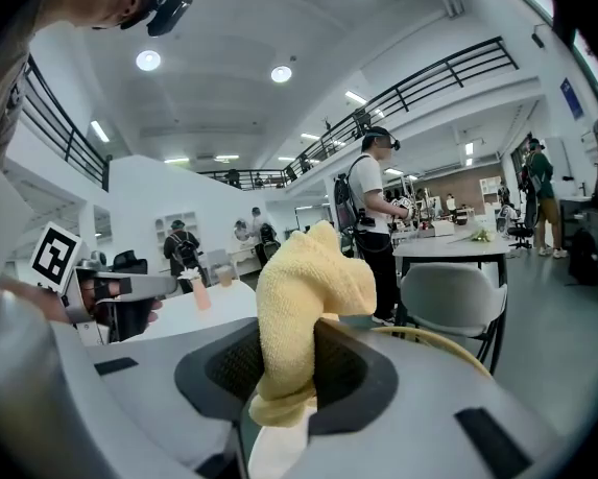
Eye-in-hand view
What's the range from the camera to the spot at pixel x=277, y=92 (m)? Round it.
about 3.82 m
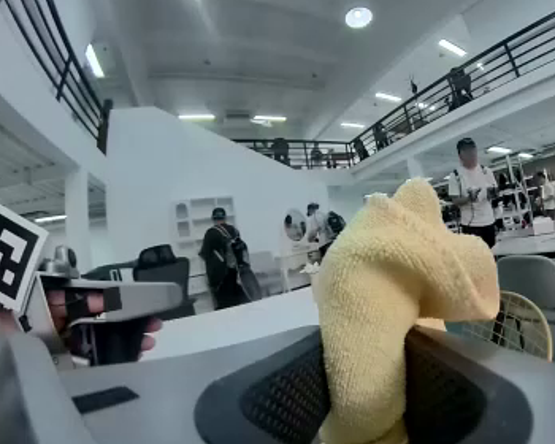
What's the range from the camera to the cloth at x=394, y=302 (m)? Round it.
about 0.08 m
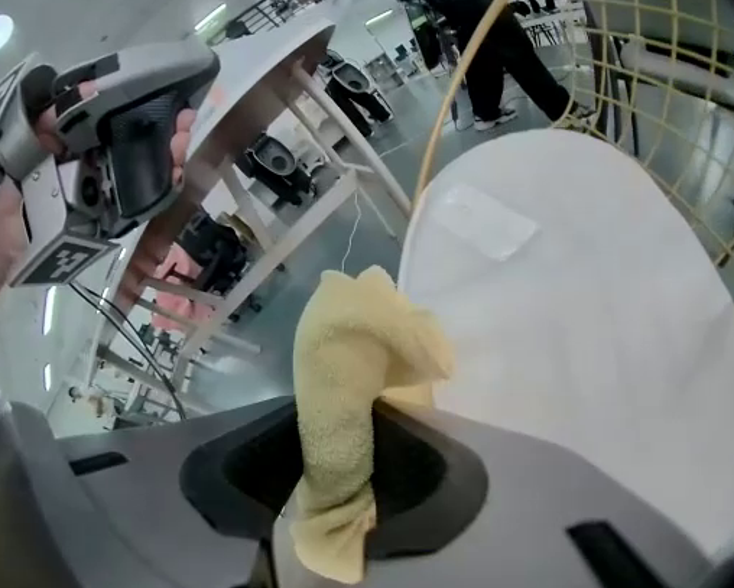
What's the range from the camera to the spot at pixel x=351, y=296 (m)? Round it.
about 0.09 m
